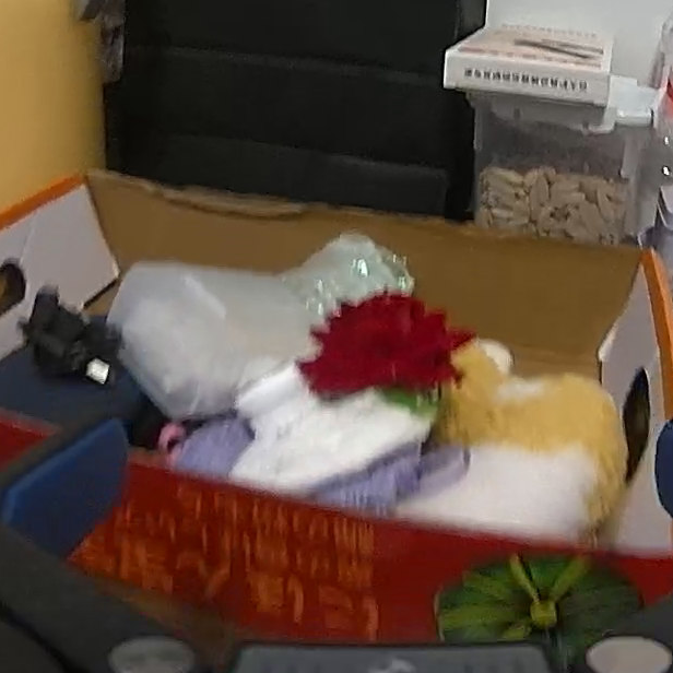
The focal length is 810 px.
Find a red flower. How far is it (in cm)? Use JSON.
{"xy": [382, 340], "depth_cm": 27.6}
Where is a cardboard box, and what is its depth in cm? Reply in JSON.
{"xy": [285, 567], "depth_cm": 22.5}
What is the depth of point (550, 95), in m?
0.463
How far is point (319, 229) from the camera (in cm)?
43.7
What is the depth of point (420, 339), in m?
0.278
